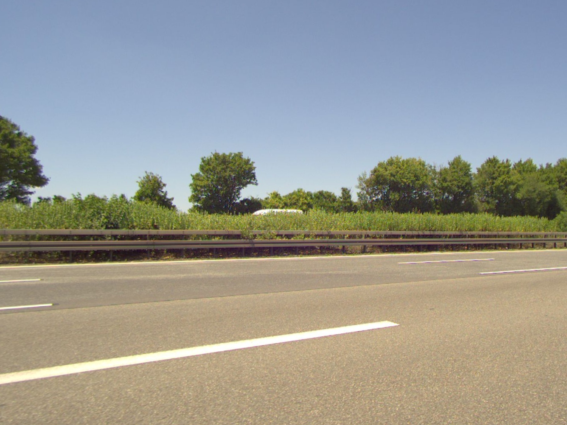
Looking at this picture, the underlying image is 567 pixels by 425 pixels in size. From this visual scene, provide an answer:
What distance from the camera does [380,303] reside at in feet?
25.4

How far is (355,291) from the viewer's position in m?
9.07

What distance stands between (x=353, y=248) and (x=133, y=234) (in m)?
10.9

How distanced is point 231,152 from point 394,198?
22.9 m

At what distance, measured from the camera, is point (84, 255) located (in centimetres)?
1637

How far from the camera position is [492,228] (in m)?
26.6

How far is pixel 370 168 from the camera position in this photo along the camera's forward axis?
52.9 m

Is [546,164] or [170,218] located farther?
[546,164]

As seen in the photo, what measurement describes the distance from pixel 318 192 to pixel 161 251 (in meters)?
32.9

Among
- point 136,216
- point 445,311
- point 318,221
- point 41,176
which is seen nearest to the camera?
point 445,311

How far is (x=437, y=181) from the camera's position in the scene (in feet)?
186

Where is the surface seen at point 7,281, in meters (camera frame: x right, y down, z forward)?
(-6.46, 1.56, 10.02)

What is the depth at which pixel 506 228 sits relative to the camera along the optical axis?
26802mm

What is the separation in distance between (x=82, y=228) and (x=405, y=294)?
11.9m

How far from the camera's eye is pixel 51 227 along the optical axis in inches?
585

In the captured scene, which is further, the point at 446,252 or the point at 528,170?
the point at 528,170

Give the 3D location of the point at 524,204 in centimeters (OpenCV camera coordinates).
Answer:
(3941, -132, 6670)

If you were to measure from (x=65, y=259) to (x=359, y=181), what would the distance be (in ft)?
133

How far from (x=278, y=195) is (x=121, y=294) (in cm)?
3784

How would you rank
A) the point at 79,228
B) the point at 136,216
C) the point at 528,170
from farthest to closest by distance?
the point at 528,170 → the point at 136,216 → the point at 79,228

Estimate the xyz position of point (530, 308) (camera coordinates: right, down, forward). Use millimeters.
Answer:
(4513, 1686, 7430)

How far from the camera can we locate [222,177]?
40.3 m
